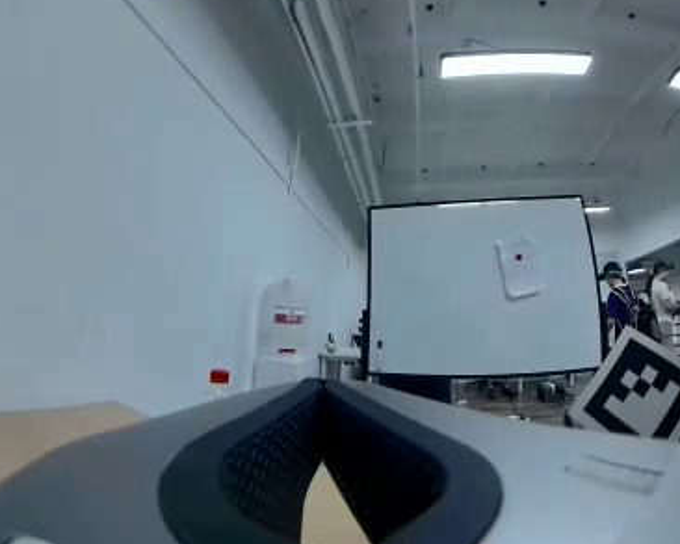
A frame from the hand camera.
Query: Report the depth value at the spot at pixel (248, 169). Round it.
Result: About 1.46 meters.
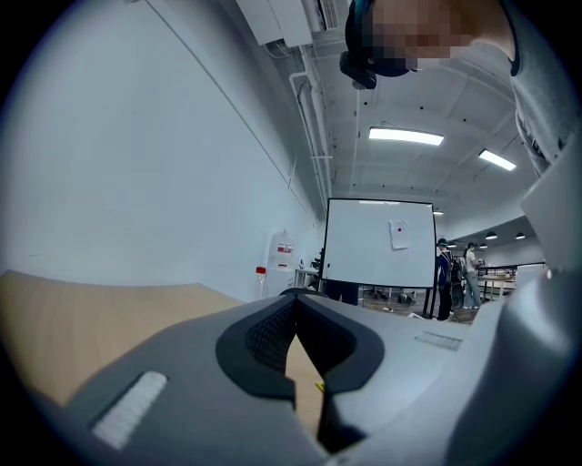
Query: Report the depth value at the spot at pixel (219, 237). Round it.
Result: About 0.92 meters.
